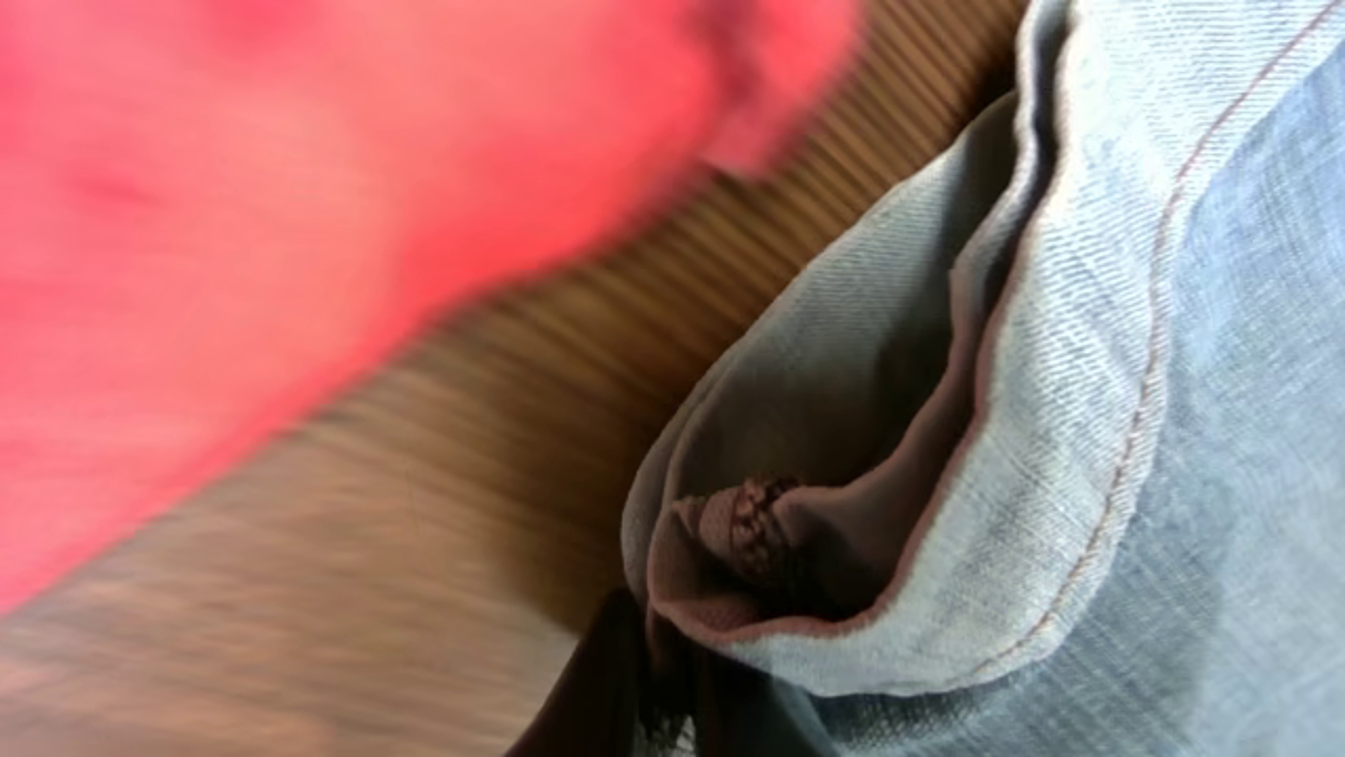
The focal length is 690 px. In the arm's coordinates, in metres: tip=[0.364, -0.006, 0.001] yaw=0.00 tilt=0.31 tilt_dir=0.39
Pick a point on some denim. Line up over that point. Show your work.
Denim: at (1104, 242)
Spot straight below the gripper: (642, 564)
Gap right in the picture ≈ 0.077 m
Gap up in the picture ≈ 0.049 m
Picture right, in the arm's axes = (cos(yaw), sin(yaw)) = (cos(0.00), sin(0.00)) = (1.000, 0.000)
Picture up, in the arm's axes = (-sin(yaw), cos(yaw)) = (0.000, 1.000)
Move = gap right * picture right + gap up * picture up = 0.077 * (1.000, 0.000) + 0.049 * (0.000, 1.000) = (0.077, 0.049) m
New position = tip + move = (0.364, -0.006) + (0.077, 0.049) = (0.441, 0.043) m
Length of the move = sqrt(0.077^2 + 0.049^2) = 0.091 m
Lined up before moving (within 0.02 m)? 0.091 >= 0.02, so no
